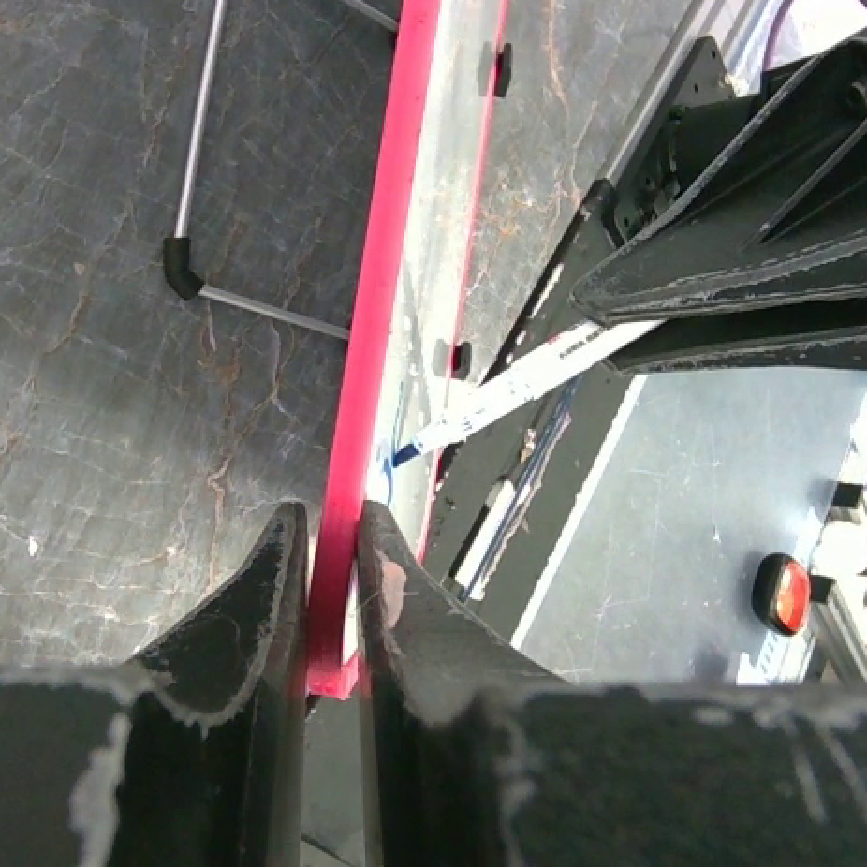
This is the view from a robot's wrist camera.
**Is the white marker within a radius of 3 cm around the gripper fingertips?**
nope

